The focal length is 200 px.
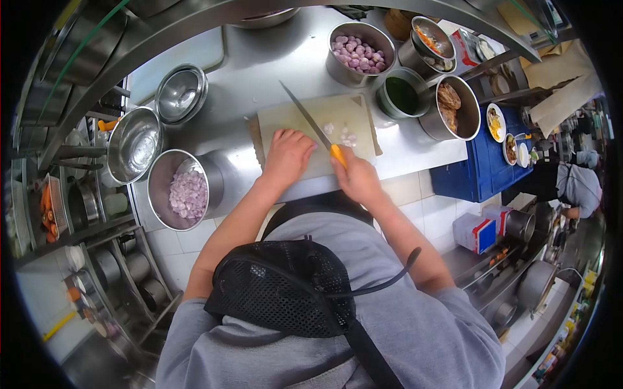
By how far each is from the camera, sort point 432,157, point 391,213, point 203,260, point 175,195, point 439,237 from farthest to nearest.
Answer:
point 439,237
point 432,157
point 175,195
point 391,213
point 203,260

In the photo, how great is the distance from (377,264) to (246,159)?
1.358 feet

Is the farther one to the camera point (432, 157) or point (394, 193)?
point (394, 193)

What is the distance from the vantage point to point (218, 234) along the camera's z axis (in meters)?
0.353

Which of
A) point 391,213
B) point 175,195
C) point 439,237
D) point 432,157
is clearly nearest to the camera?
point 391,213

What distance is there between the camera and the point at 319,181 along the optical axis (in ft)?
1.758

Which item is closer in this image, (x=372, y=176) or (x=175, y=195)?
(x=372, y=176)

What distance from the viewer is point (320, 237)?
0.325 meters

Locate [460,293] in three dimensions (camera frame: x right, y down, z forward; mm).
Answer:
(272, 189, 255)

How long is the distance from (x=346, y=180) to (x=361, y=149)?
0.452 feet

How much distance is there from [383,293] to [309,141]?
0.342m

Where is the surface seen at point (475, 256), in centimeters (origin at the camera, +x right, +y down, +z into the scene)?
(161.5, 65.8, 141.8)

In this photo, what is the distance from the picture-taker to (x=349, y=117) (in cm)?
50.8

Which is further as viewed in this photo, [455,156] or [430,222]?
[430,222]

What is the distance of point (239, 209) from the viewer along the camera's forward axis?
383mm

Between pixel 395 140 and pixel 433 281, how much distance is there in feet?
1.312

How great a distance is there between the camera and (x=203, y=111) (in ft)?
1.620

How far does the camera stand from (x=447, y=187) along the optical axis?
47.73 inches

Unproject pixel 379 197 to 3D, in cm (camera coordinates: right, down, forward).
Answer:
(14.1, 1.6, 40.5)

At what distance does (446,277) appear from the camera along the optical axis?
0.326m

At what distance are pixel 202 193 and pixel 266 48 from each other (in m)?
0.467

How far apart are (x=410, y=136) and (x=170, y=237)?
1723 millimetres

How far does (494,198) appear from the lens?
1.503 m
